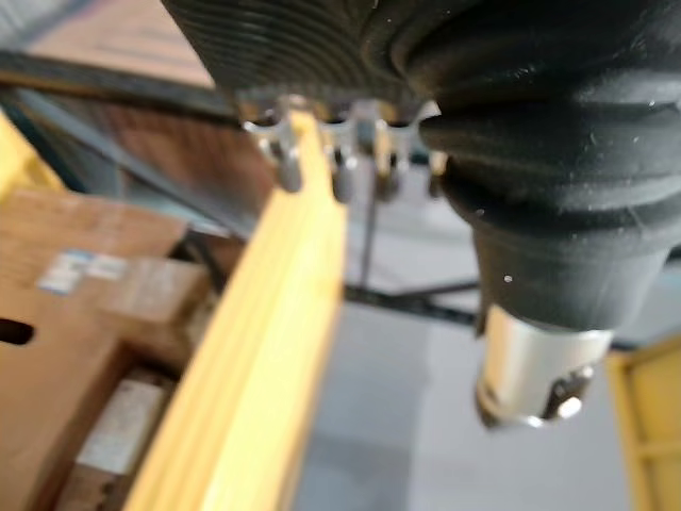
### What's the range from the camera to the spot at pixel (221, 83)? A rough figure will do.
From the viewpoint of this photo, the spot at pixel (221, 83) is 3 in away.

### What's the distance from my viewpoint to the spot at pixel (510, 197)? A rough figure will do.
From the lens, the spot at pixel (510, 197) is about 4 in away.

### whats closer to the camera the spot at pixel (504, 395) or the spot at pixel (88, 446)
In this photo, of the spot at pixel (504, 395) and the spot at pixel (88, 446), the one closer to the camera is the spot at pixel (504, 395).

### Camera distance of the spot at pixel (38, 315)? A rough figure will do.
From where the picture was taken, the spot at pixel (38, 315) is about 15 in away.

